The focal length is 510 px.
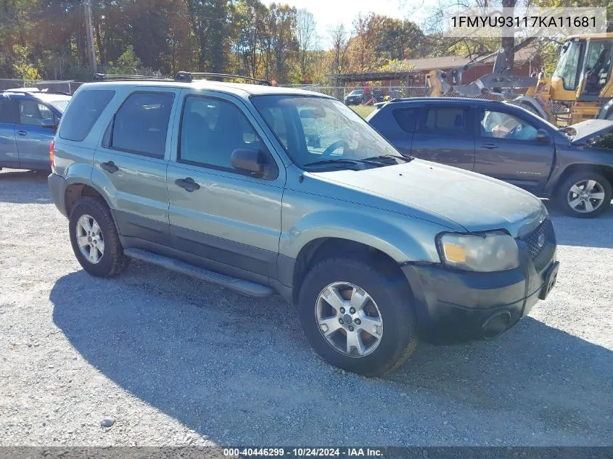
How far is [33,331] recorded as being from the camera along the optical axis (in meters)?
4.10

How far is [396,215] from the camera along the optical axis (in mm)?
3174

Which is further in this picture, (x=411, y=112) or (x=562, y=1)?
(x=562, y=1)

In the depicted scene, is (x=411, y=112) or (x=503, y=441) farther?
(x=411, y=112)

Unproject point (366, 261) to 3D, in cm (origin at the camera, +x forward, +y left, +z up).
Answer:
(329, -39, -21)

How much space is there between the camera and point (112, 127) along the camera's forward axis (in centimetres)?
483

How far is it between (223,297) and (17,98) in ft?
27.3

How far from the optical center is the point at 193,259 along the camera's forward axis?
4344mm

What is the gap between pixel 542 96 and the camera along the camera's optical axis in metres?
15.3

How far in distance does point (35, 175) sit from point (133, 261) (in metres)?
7.52

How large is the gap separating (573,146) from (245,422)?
7102mm

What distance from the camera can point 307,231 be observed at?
3.48 meters

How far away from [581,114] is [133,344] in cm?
1366

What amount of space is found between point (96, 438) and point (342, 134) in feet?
9.42

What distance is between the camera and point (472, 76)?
41.4m

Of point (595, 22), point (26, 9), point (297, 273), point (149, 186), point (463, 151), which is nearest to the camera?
point (297, 273)

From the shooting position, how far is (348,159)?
4.03m

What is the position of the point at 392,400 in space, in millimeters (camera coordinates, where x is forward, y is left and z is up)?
(3230, -543, -1085)

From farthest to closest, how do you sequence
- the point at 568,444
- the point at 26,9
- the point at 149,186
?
the point at 26,9
the point at 149,186
the point at 568,444

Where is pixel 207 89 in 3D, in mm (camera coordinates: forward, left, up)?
(4191, 811, 1151)

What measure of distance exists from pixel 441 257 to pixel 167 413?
1900 mm

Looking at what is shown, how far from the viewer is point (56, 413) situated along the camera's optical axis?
3.06m

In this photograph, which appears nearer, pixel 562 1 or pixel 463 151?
pixel 463 151
